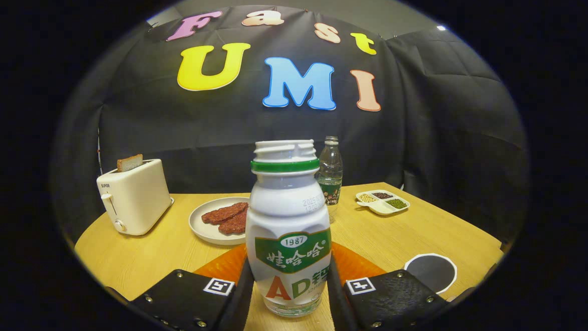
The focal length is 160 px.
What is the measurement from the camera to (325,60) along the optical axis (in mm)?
646

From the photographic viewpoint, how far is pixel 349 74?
696 mm

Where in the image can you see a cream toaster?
(135, 201)

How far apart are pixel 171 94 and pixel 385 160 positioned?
1.123m

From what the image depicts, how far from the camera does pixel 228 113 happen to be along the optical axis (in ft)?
1.810

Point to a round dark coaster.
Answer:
(431, 271)

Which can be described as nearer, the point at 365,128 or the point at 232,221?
the point at 232,221

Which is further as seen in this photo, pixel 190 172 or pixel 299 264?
pixel 190 172

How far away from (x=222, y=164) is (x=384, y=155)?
2.715ft

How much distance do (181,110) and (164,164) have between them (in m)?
0.241

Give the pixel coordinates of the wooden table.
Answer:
(153, 251)

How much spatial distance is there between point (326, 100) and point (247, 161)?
464 millimetres

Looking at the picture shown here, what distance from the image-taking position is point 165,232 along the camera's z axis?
0.776 ft

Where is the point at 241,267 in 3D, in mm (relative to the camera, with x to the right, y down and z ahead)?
(-35, 77, 86)

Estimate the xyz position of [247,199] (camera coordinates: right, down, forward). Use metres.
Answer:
(-0.115, 0.094, 0.384)

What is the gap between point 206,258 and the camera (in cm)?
19.7

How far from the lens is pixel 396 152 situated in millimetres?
853

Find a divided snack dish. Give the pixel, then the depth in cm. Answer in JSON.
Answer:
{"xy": [382, 202], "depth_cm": 40.6}

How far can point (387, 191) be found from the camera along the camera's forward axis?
0.483 metres

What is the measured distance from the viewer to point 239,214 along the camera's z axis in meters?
0.315

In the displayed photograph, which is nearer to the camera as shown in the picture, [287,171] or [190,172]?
[287,171]

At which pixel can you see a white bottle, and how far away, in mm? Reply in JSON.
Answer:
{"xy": [288, 226], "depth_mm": 78}

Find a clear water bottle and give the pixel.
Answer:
[329,178]
